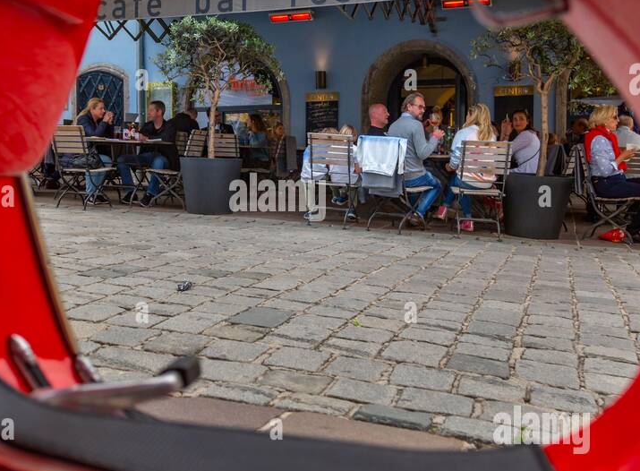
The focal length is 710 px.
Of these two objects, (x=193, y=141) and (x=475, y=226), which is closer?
(x=475, y=226)

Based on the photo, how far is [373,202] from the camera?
30.7ft

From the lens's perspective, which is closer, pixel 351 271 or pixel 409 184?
pixel 351 271

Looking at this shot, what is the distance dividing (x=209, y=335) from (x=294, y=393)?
2.54 feet

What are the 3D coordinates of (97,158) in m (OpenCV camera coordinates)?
(-3.03, -1.04, 9.53)

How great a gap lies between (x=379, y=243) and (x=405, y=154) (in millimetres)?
1500

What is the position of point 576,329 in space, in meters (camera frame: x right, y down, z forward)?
(1.21, 0.44, 3.44)

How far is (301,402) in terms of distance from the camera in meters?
2.26

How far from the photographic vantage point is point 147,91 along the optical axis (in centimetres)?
1374

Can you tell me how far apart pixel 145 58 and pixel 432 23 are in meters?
5.55

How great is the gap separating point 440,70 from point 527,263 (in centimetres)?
880

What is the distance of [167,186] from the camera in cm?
932

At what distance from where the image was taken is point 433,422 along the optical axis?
7.07ft

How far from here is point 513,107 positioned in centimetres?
1204

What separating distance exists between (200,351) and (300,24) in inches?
442

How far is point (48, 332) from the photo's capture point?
1071mm

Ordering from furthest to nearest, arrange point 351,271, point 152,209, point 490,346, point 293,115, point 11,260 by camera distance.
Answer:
point 293,115, point 152,209, point 351,271, point 490,346, point 11,260

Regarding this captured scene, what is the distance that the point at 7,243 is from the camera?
3.40 ft

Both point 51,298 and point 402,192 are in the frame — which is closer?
point 51,298

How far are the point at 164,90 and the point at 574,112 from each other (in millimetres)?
7439

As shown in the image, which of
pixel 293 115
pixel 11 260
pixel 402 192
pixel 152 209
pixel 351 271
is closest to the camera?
pixel 11 260

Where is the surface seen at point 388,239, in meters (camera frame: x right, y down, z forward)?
(0.63, 0.04, 6.61)

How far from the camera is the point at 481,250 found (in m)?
6.14
